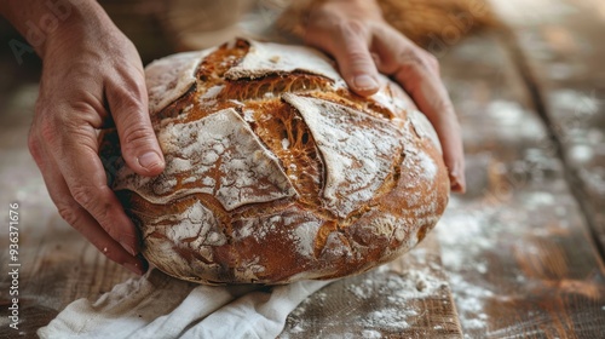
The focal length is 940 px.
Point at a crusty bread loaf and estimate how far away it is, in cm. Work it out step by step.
Pixel: (277, 170)
Edge pixels: (101, 153), (447, 182)
Size in the image = √((447 - 101)² + (182 - 153)²) = 347 px
Real size ≈ 25.0 cm
Depth = focal length · real size / size in the image = 940 · 25.0 / 347 = 67.7 cm
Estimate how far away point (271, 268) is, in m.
0.665
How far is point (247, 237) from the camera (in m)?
0.658
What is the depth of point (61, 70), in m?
0.698
